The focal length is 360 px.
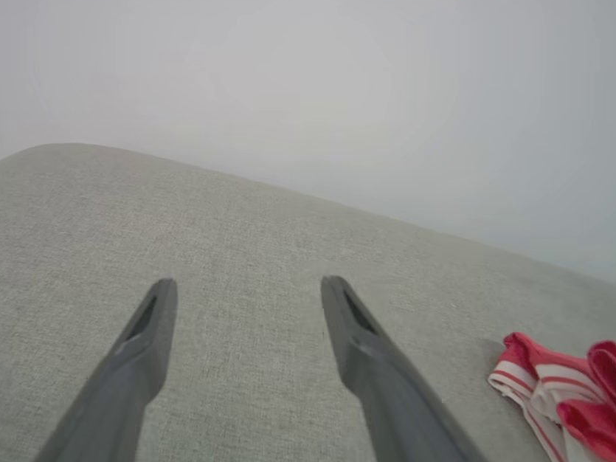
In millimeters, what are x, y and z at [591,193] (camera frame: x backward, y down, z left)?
(-683, -64, -476)

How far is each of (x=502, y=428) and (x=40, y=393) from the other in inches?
10.49

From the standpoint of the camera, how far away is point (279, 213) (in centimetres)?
38.1

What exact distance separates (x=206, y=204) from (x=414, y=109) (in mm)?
374

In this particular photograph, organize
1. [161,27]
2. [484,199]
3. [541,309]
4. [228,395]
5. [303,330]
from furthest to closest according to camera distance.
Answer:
1. [484,199]
2. [161,27]
3. [541,309]
4. [303,330]
5. [228,395]

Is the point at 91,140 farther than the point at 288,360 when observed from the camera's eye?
Yes

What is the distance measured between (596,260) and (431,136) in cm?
44.4

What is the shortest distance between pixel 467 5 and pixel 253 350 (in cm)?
52.5

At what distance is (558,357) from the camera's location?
0.843 ft

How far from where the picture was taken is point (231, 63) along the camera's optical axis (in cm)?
51.4

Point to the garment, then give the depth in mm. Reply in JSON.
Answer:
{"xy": [611, 412], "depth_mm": 222}

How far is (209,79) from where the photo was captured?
0.522 meters

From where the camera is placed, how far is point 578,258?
76.1 centimetres

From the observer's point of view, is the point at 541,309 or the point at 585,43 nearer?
the point at 541,309

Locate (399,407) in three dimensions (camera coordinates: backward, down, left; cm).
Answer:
(-6.7, 3.1, -1.6)

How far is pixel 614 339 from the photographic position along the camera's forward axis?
37.1 cm

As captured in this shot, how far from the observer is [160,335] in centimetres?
7.9

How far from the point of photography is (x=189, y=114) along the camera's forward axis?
1.790ft
